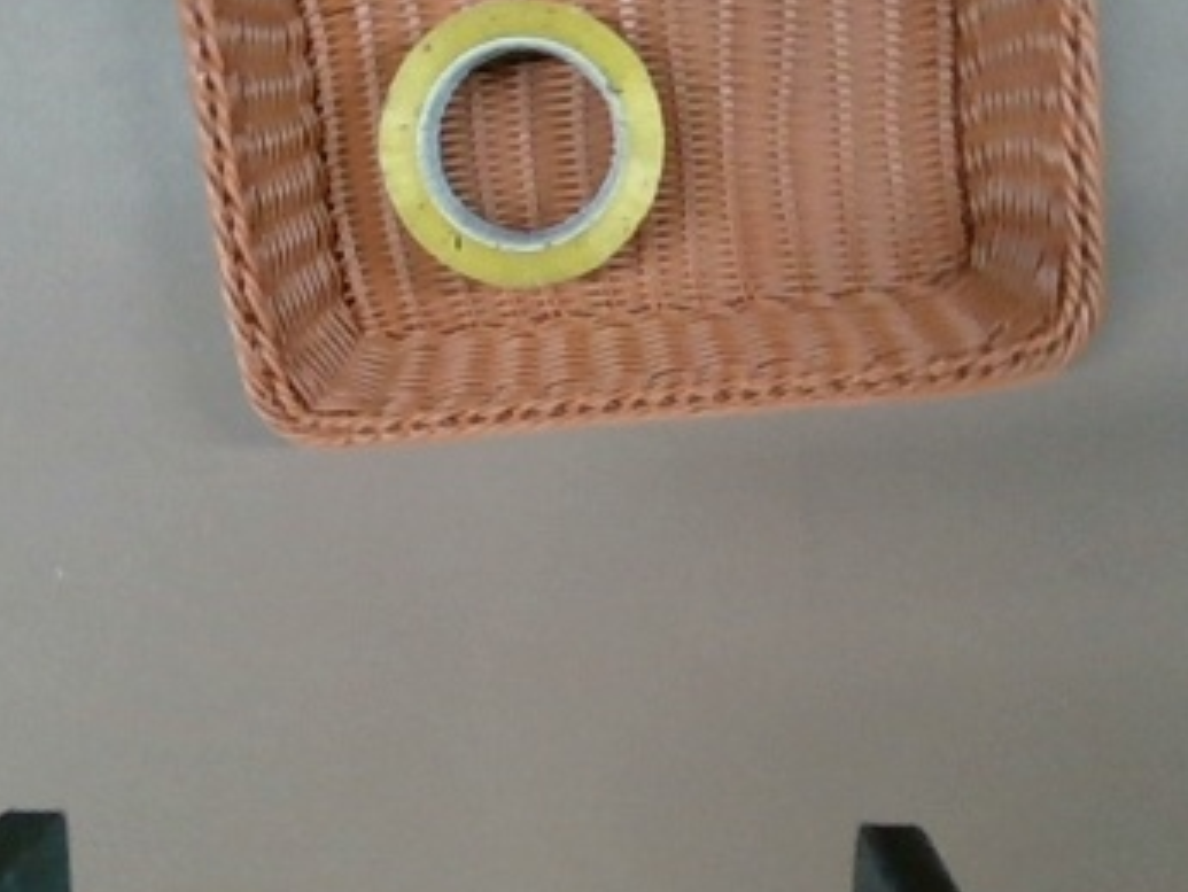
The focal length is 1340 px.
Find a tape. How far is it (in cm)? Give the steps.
Position in the image: (414, 191)
Opposite edges: (380, 142), (666, 142)
Apparent span = 666 - 380 = 286 px
Physical span ≈ 11.2 cm
Depth = focal length × physical span / apparent span = 1340 × 11.2 / 286 = 52.5 cm
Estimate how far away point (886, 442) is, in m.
0.598
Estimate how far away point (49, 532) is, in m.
0.622
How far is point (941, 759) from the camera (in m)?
0.625
